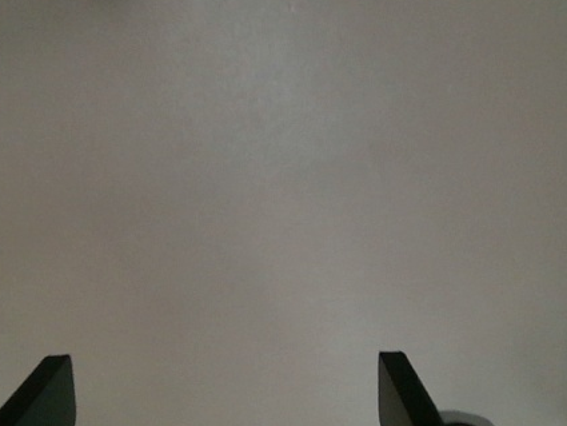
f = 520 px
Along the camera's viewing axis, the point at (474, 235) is 652 mm out.
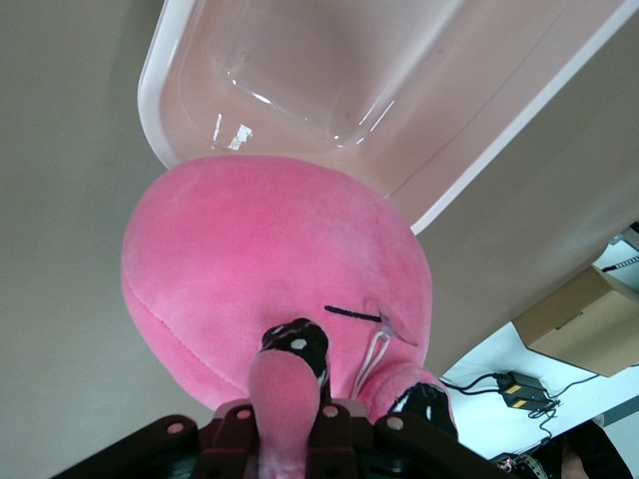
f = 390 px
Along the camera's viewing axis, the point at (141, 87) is 228 mm out.
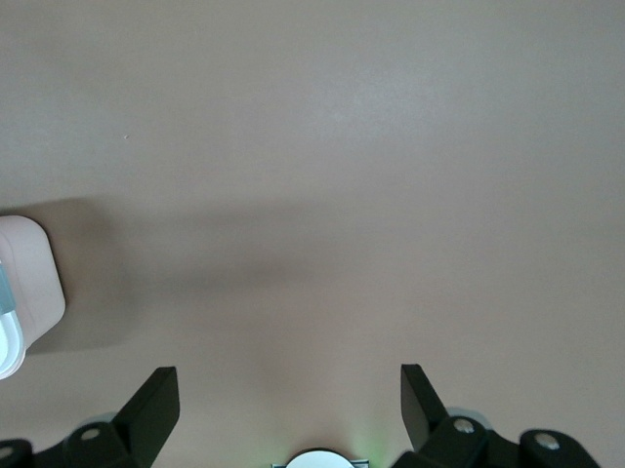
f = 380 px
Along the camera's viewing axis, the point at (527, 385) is 676 mm out.
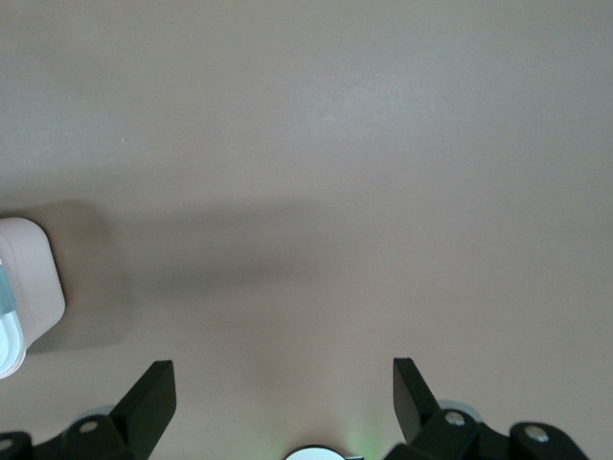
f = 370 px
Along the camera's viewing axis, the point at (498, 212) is 603 mm out.
